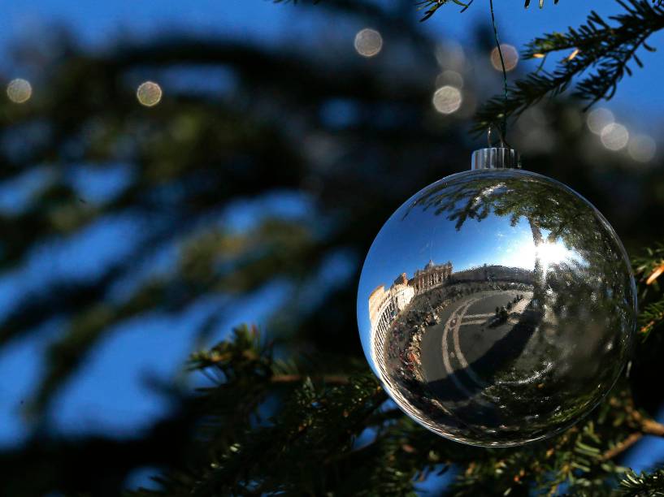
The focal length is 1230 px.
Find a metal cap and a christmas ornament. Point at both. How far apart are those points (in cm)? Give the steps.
Metal cap: at (496, 158), depth: about 46.7 cm
Christmas ornament: at (496, 304), depth: about 40.9 cm
Difference in the image plane: about 5.3 cm
Depth difference = 46.7 - 40.9 = 5.8 cm
Distance = sqrt(difference in the image plane^2 + depth difference^2) = sqrt(5.3^2 + 5.8^2) = 7.9 cm
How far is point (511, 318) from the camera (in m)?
0.410
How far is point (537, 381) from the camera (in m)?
0.418
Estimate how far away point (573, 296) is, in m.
0.415
